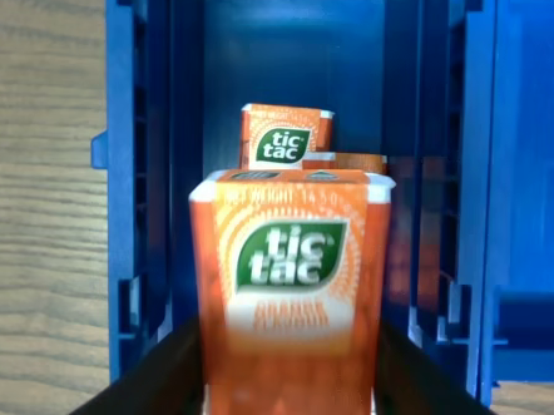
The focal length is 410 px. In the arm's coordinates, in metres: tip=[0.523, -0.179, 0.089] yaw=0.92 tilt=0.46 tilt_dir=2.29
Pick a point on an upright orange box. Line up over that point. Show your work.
Upright orange box: pixel (292, 265)
Spot straight below the gripper: (281, 340)
Gap right in the picture ≈ 0.001 m
Gap up in the picture ≈ 0.021 m
Picture right, in the arm's axes = (cos(yaw), sin(yaw)) = (cos(0.92), sin(0.92)) = (0.606, 0.796)
Picture up, in the arm's axes = (-sin(yaw), cos(yaw)) = (-0.796, 0.606)
Move = gap right · picture right + gap up · picture up = 0.001 · (0.606, 0.796) + 0.021 · (-0.796, 0.606) = (-0.016, 0.014) m
New position = tip + move = (0.523, -0.179) + (-0.016, 0.014) = (0.507, -0.165) m
Distance to move = √((-0.016)² + 0.014²) = 0.021 m
Lined up already (within 0.02 m)? 0.021 ≥ 0.02, so no
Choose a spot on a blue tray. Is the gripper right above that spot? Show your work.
Blue tray: pixel (139, 152)
Spot straight below the gripper: (281, 340)
Gap right in the picture ≈ -0.038 m
Gap up in the picture ≈ 0.045 m
Picture right, in the arm's axes = (cos(yaw), sin(yaw)) = (cos(0.92), sin(0.92)) = (0.606, 0.796)
Picture up, in the arm's axes = (-sin(yaw), cos(yaw)) = (-0.796, 0.606)
Move = gap right · picture right + gap up · picture up = -0.038 · (0.606, 0.796) + 0.045 · (-0.796, 0.606) = (-0.059, -0.003) m
New position = tip + move = (0.523, -0.179) + (-0.059, -0.003) = (0.464, -0.182) m
Distance to move = √((-0.059)² + (-0.003)²) = 0.059 m
Lined up (within 0.02 m)? 0.059 ≥ 0.02, so no
